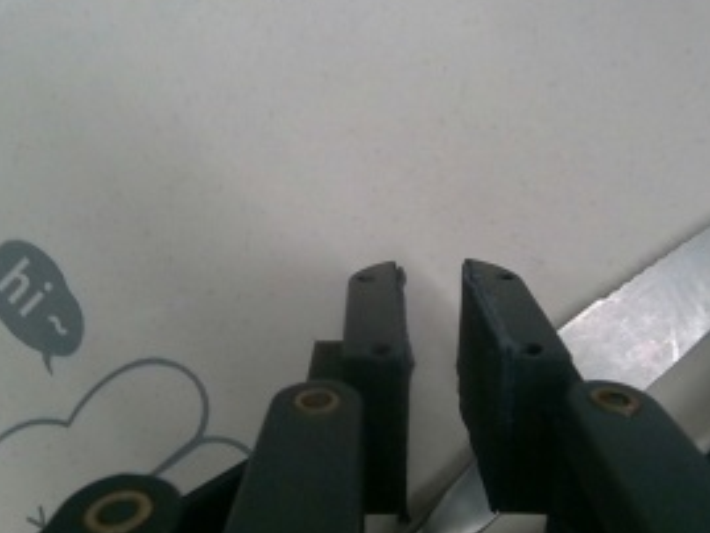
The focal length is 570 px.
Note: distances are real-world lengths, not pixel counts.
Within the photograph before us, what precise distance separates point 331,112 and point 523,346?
82 mm

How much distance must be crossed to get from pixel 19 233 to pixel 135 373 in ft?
0.149

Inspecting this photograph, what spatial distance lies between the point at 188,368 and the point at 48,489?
0.043m

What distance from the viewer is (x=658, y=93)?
128 mm

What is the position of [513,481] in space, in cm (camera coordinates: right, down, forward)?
(2.1, 2.9, 7.5)

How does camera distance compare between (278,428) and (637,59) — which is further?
(637,59)

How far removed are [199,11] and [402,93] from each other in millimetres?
55

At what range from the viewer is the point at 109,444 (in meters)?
0.133

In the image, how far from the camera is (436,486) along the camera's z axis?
12.3 cm

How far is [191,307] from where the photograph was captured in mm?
134

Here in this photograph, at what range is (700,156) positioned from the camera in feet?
0.411

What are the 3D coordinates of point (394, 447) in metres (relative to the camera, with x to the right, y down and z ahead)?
(0.006, 0.025, 0.078)

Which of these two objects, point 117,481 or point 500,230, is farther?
point 500,230

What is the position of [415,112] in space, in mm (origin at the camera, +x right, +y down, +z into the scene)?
(14, -36, 134)

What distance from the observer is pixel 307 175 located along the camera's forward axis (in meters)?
0.135

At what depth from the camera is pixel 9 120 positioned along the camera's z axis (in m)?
0.145

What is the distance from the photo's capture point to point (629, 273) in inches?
4.89

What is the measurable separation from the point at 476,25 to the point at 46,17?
0.107 meters

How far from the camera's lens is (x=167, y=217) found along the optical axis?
5.42 inches

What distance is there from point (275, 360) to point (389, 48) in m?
0.078
